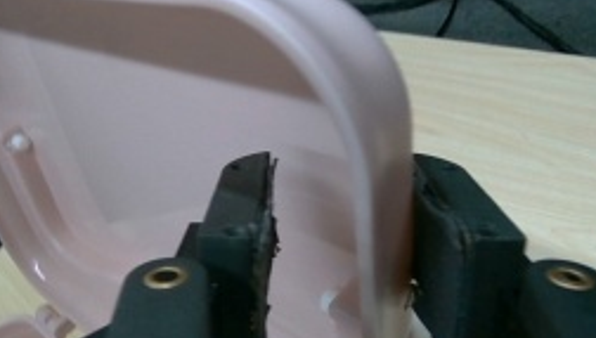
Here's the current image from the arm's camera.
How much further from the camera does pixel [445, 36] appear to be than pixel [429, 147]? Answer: 43.3 in, approximately.
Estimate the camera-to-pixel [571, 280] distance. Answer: Looks like 2.7 in.
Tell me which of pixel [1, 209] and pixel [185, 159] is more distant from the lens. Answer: Pixel [1, 209] is further.
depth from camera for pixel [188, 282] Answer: 2.7 in, roughly.
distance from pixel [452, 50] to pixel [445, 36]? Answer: approx 43.6 in
